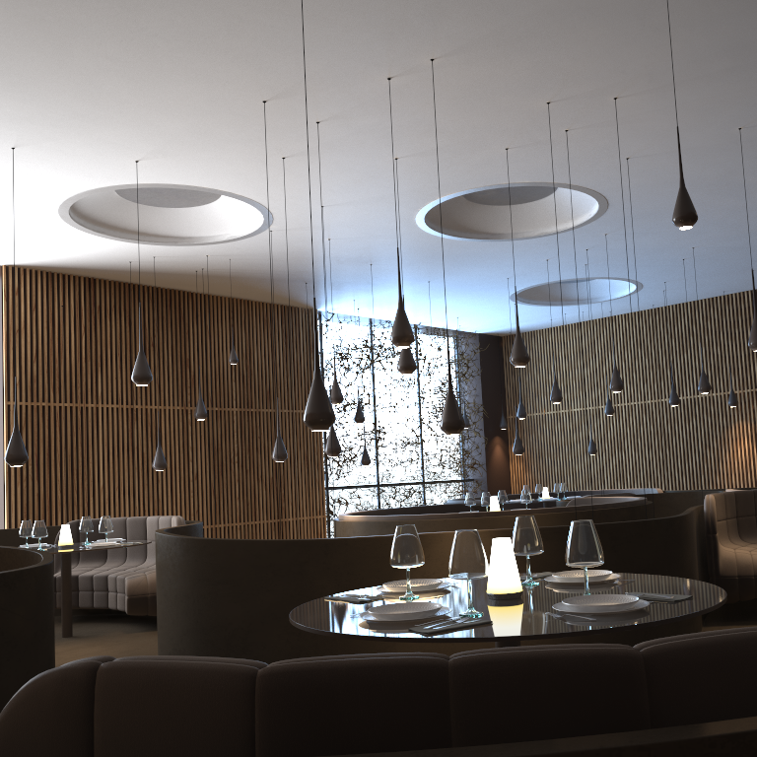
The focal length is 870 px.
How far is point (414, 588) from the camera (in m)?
3.825
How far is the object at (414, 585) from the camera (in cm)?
383.3
